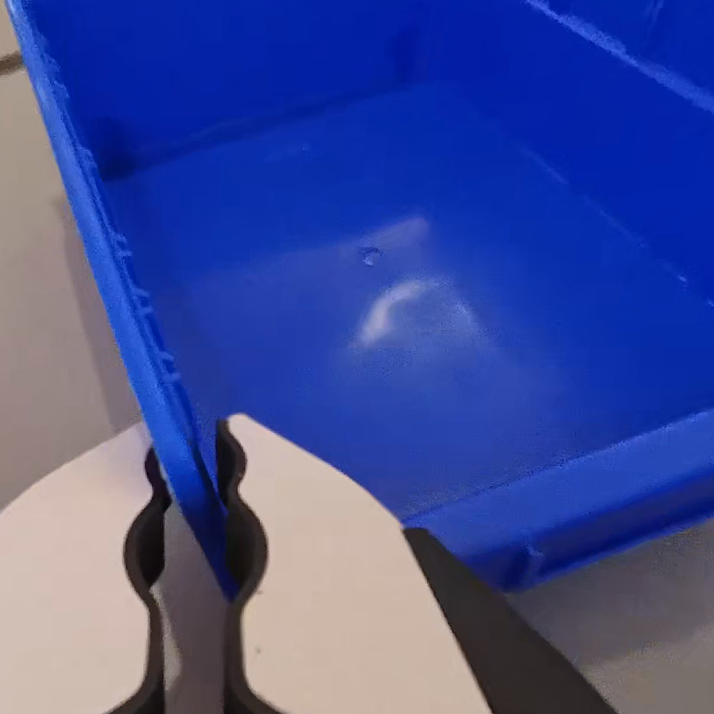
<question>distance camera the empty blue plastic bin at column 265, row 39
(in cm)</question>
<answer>roughly 33.1 cm</answer>
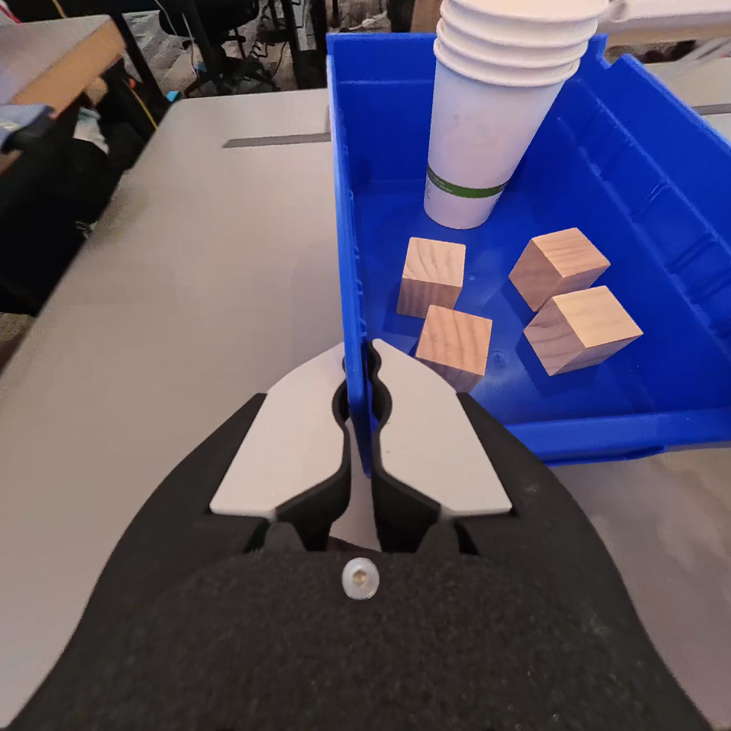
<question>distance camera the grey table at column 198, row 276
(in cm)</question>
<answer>roughly 31.6 cm</answer>
